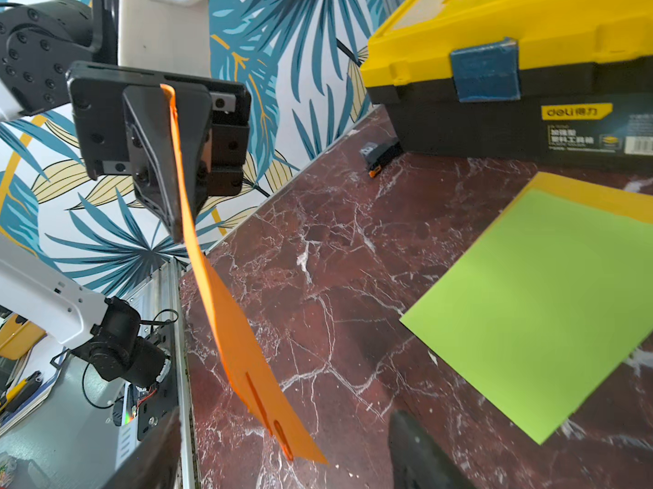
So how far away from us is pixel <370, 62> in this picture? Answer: 453 millimeters from the camera.
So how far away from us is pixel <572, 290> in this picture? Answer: 316 millimeters from the camera.
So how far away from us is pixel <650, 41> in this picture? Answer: 266 millimeters from the camera.
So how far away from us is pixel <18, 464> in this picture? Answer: 497 millimeters from the camera.
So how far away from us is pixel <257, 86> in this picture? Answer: 653 millimeters from the camera.
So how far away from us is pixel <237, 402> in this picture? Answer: 393 millimeters from the camera.
